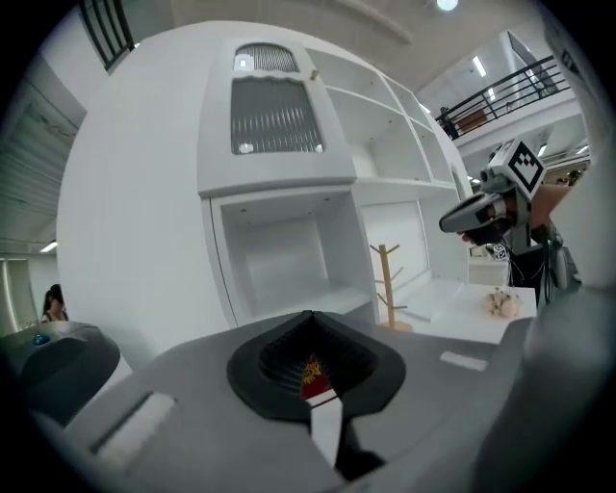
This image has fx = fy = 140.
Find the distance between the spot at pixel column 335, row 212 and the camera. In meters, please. Looks like 0.365 meters.
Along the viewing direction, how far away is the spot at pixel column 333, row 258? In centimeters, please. Somewhere near 43.1 centimeters.
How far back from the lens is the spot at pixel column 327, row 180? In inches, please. Roughly 10.2 inches from the viewpoint.
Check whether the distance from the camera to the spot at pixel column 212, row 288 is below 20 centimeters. no
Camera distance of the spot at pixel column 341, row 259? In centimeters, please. That's 38.8 centimeters.
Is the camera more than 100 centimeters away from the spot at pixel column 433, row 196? no
